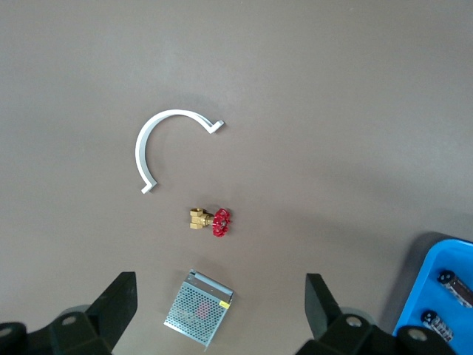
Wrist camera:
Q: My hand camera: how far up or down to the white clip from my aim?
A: Up 87 mm
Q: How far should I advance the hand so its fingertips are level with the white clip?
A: 370 mm
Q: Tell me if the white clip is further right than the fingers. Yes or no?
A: No
